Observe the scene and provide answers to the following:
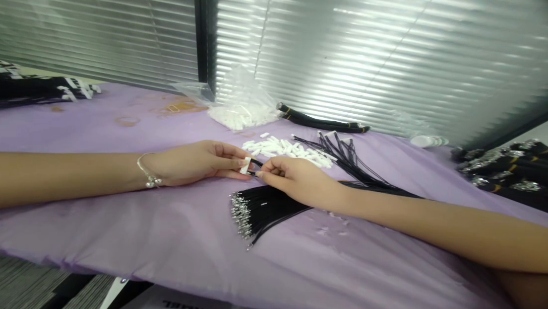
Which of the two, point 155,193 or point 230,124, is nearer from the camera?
point 155,193

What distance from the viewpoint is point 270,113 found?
0.516m

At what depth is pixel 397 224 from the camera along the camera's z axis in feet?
0.600

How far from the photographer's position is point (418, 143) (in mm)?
552

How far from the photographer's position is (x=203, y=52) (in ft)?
1.570

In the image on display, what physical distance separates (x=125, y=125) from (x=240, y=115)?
10.18 inches

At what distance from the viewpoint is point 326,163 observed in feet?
1.058

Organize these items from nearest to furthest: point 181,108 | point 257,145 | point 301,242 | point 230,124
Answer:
point 301,242
point 257,145
point 230,124
point 181,108

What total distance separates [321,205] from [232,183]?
118mm

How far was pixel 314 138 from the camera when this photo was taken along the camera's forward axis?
44.0cm

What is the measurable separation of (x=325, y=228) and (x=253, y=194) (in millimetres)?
100

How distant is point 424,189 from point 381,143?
9.99 inches

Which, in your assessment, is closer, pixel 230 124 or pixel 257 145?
pixel 257 145

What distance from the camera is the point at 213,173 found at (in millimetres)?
214

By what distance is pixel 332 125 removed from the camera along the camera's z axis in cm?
55.2

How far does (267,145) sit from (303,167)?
15.8 cm

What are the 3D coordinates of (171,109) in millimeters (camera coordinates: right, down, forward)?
(-290, -167, 422)

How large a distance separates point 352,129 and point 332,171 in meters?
0.344

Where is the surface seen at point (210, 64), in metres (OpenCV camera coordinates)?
(-0.210, -0.389, 0.514)

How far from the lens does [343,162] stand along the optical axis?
13.36 inches

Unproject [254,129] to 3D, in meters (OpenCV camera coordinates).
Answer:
(-0.052, -0.086, 0.409)

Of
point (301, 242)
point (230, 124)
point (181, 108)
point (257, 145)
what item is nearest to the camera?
point (301, 242)
